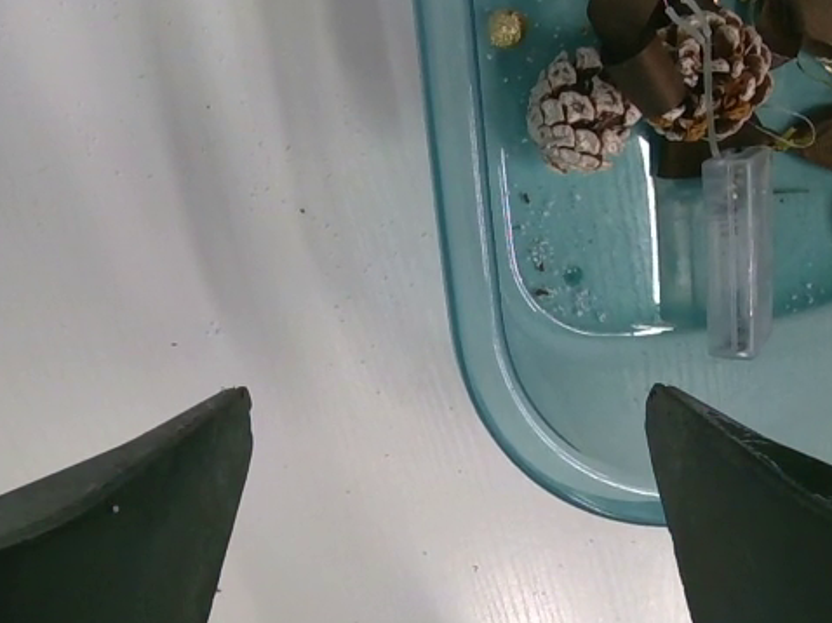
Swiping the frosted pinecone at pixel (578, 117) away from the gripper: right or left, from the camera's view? right
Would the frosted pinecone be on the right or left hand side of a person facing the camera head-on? left
